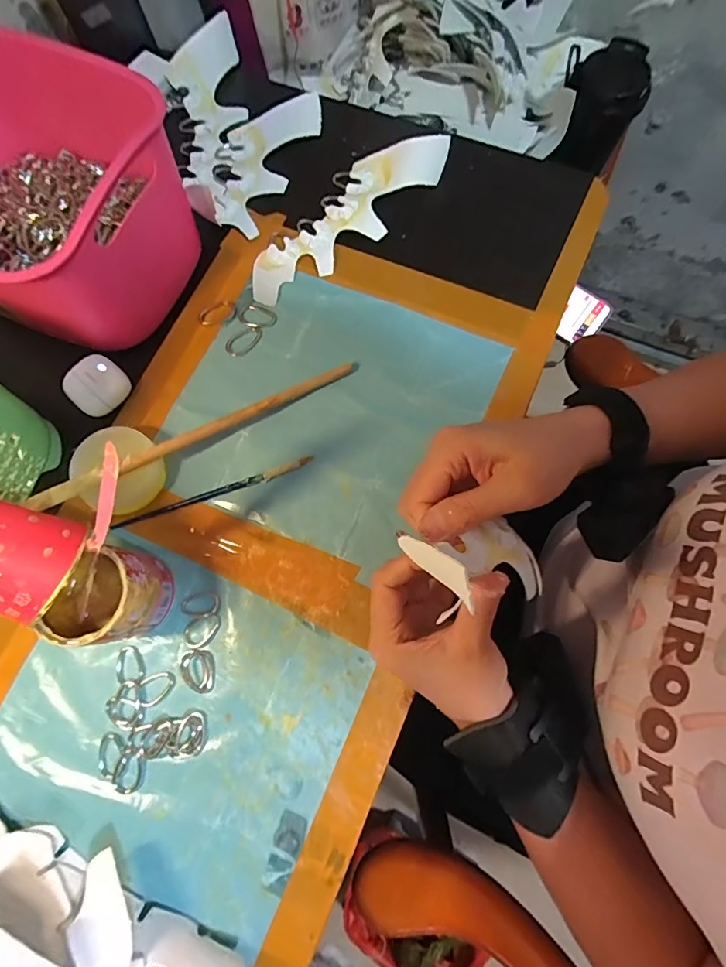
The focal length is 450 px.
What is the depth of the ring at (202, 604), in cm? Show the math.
Opposite edges: (180, 607), (220, 602)
Real size parallel to the image plane ≈ 3.1 cm
Size in the image = √((220 - 180)² + (607 - 602)²) = 40 px
Distance = focal length · real size / size in the image = 450 · 3.1 / 40 = 34.9 cm
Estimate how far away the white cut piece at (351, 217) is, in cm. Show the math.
Opposite edges: (260, 303), (440, 133)
Real size parallel to the image plane ≈ 23.3 cm
Size in the image = √((440 - 260)² + (303 - 133)²) = 248 px
Distance = focal length · real size / size in the image = 450 · 23.3 / 248 = 42.3 cm
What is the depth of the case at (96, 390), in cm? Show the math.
Opposite edges: (75, 364), (118, 407)
Real size parallel to the image plane ≈ 5.2 cm
Size in the image = √((118 - 75)² + (407 - 364)²) = 61 px
Distance = focal length · real size / size in the image = 450 · 5.2 / 61 = 38.4 cm
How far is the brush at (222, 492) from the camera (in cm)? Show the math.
Opposite edges: (115, 528), (313, 459)
Real size parallel to the image plane ≈ 17.1 cm
Size in the image = √((313 - 115)² + (528 - 459)²) = 210 px
Distance = focal length · real size / size in the image = 450 · 17.1 / 210 = 36.6 cm
